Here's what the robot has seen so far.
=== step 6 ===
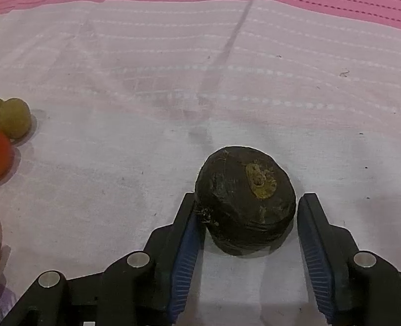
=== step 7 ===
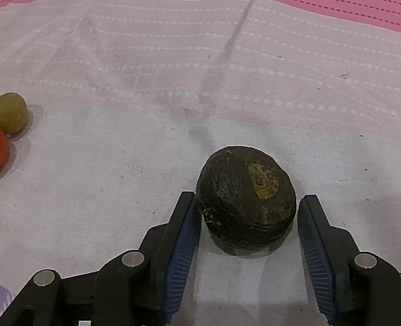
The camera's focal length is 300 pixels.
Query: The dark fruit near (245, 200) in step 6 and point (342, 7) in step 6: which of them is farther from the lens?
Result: Point (342, 7) in step 6.
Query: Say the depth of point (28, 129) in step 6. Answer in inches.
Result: 6.7 inches.
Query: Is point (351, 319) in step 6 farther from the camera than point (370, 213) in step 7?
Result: No.
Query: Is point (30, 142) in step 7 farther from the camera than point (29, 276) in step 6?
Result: Yes.
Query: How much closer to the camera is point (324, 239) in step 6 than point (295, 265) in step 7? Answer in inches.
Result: 1.0 inches.
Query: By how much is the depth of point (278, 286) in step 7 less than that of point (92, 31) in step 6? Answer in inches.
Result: 4.6 inches.
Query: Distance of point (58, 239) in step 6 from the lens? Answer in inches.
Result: 5.2 inches.
